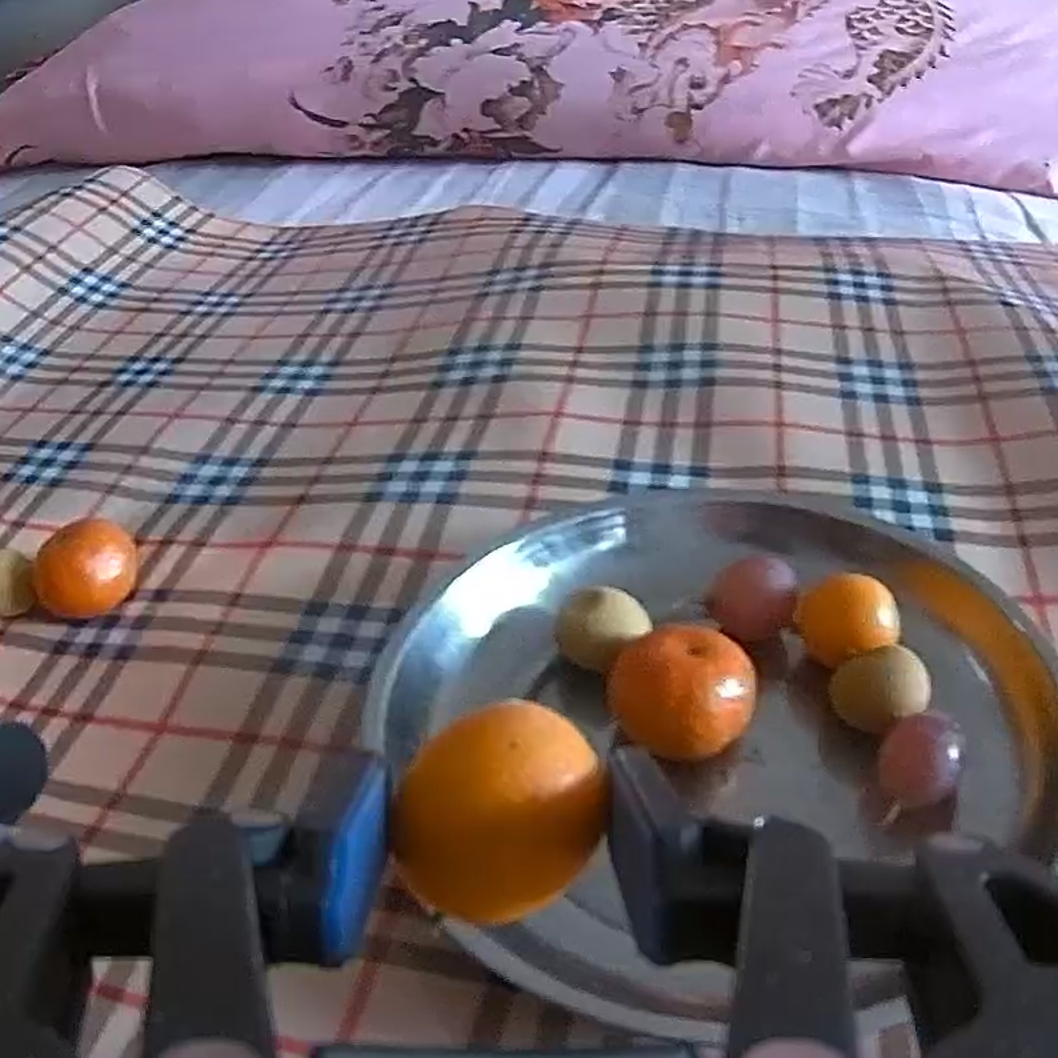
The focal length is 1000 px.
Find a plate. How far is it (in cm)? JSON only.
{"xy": [477, 645], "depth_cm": 32.7}
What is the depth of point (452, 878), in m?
0.129
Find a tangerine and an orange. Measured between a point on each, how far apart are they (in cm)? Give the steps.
Tangerine: at (84, 573), depth ≈ 36.0 cm
Orange: at (499, 808), depth ≈ 12.8 cm
Offset across the image ≈ 16.4 cm
Depth offset = 36.0 - 12.8 = 23.2 cm
Distance = √(offset across the image² + depth offset²) = √(16.4² + 23.2²) = 28.4 cm
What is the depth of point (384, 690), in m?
0.291
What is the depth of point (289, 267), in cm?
67.2
